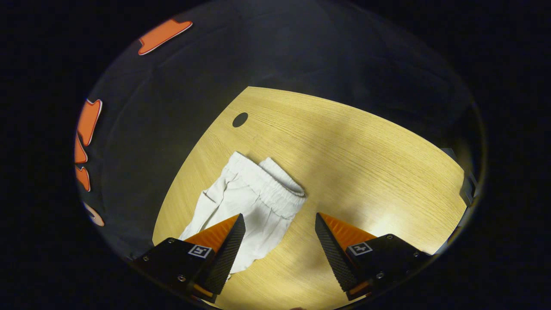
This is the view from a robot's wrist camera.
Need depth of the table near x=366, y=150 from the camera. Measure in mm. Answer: ~187 millimetres
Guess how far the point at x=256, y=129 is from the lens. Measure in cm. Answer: ~32.9 centimetres
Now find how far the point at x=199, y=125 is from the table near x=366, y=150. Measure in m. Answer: ~0.508 metres
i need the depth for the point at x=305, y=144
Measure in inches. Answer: ~9.6 inches
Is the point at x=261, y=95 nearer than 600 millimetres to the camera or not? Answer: yes
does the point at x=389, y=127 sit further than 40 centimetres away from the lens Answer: no
